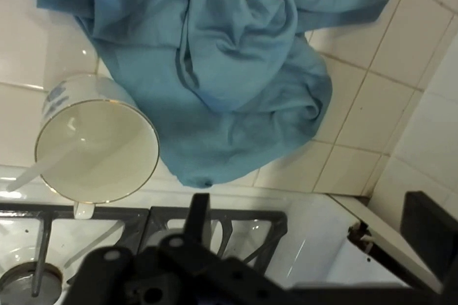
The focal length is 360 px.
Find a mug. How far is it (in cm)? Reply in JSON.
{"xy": [94, 122], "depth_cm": 28.6}
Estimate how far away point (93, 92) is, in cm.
26.5
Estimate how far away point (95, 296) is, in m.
0.091
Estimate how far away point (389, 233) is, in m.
0.520
